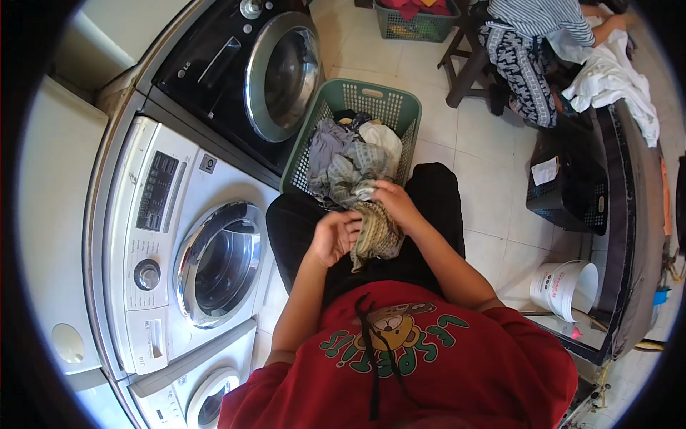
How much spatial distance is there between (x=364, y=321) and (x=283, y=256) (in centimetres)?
34.7

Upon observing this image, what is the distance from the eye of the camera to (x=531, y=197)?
0.94 m

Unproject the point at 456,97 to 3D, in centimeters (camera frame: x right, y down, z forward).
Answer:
(57.7, -62.6, 107.3)

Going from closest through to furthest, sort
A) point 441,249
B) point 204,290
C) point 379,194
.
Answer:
point 441,249 < point 379,194 < point 204,290

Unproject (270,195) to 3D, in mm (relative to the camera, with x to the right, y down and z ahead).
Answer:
(-300, -35, 731)

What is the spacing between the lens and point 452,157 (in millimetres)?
1042

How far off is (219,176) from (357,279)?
41.2 cm

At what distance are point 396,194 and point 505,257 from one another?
0.99 m

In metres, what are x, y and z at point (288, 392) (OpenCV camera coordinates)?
(-0.069, 0.189, 0.154)

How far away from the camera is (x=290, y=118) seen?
77.5 centimetres

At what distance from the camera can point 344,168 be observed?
783 mm

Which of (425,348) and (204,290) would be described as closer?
(425,348)

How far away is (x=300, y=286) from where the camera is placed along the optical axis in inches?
13.97

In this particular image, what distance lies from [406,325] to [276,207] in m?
0.48

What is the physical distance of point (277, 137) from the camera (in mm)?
721

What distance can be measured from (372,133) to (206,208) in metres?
0.71

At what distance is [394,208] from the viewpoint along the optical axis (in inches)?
14.70

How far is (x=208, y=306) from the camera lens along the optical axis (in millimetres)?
498

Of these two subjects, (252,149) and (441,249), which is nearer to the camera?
(441,249)

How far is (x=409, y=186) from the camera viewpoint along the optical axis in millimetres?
698

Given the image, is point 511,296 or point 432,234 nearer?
point 432,234

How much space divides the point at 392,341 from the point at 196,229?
0.48 metres

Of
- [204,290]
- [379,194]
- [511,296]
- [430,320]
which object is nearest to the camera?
[430,320]
